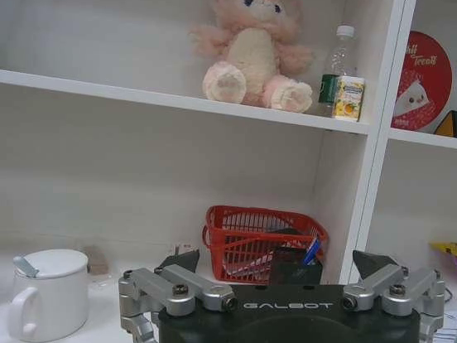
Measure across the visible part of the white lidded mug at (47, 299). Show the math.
Real size ≈ 12.6 cm
Edges: (47, 342), (49, 249)
Size in pixels = √((49 − 47)² + (342 − 249)²) = 93 px
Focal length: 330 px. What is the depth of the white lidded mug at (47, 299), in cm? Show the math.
Depth = focal length × real size / size in pixels = 330 × 12.6 / 93 = 44.7 cm
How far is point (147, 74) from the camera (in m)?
0.715
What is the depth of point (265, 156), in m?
0.786
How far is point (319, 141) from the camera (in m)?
0.796
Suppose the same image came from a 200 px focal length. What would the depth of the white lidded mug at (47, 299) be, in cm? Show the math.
Depth = focal length × real size / size in pixels = 200 × 12.6 / 93 = 27.1 cm
